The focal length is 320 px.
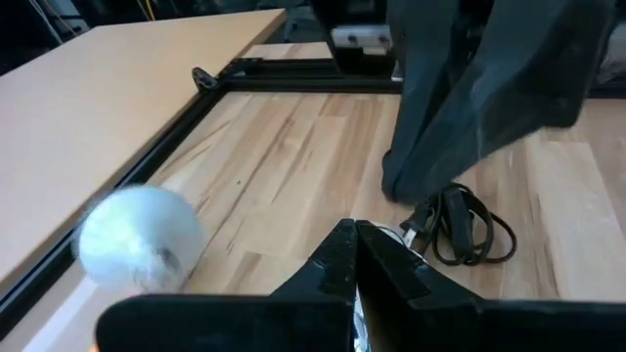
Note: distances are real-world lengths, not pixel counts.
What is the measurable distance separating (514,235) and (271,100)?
0.369 metres

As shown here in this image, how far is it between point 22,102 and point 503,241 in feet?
3.063

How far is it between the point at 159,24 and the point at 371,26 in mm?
976

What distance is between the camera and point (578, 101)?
112 mm

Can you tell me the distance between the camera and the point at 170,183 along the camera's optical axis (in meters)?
0.391

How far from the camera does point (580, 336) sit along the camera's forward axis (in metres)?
0.034

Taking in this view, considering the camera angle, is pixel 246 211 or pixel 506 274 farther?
pixel 246 211

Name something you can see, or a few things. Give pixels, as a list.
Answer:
- black cord [460, 225]

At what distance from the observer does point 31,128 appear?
0.582 meters

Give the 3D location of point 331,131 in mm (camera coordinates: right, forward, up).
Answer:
(20, 406, 62)

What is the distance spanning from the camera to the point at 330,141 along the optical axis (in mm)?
392

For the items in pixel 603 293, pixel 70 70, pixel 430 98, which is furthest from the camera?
pixel 70 70

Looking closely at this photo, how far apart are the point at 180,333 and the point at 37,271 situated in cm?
37.8

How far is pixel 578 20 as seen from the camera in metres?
0.093

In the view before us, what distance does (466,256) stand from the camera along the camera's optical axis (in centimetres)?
24.3

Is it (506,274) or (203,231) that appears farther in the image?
(203,231)

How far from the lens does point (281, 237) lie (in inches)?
11.97

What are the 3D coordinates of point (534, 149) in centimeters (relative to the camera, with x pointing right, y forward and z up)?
(22.5, 32.3, 3.2)
